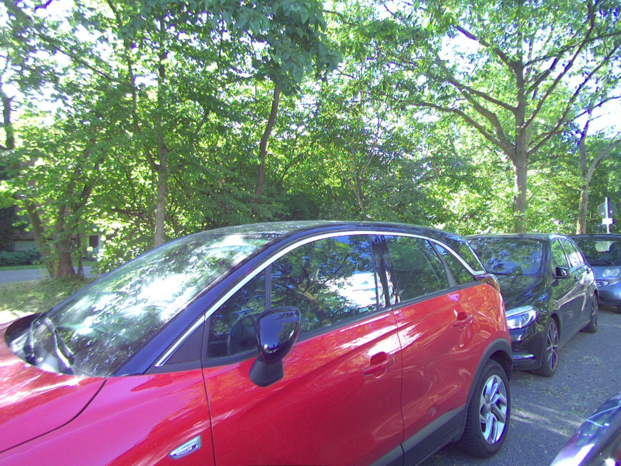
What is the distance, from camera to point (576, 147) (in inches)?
1003

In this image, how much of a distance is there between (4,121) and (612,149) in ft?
94.3

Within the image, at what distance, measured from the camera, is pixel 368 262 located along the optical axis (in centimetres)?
394

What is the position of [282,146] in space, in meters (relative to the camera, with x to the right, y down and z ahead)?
(-0.90, -2.60, 12.07)

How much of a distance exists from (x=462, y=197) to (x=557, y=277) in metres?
8.35

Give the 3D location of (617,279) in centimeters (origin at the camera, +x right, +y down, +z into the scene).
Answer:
(590, 86, 779)

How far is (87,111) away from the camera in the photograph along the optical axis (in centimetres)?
383

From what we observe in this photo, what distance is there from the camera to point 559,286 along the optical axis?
15.1 ft

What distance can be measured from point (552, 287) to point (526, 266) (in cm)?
44

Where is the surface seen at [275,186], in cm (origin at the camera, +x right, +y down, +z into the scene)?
(-93, -117, 1007)

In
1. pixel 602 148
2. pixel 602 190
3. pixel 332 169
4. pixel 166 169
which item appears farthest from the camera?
pixel 602 190

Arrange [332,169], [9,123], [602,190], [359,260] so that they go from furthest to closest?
[602,190] > [332,169] > [9,123] > [359,260]

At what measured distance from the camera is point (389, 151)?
419 inches

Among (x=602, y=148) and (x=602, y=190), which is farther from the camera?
(x=602, y=190)

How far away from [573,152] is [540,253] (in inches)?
979

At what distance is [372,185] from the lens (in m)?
8.58

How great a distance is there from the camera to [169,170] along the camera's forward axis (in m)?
6.08

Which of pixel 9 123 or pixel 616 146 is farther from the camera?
pixel 616 146

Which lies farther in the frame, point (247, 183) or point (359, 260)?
point (247, 183)

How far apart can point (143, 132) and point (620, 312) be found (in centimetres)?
886

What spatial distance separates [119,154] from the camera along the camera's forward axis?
29.4 feet

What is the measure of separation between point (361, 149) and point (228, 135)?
6.14 m

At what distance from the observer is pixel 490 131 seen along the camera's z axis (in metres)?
13.6
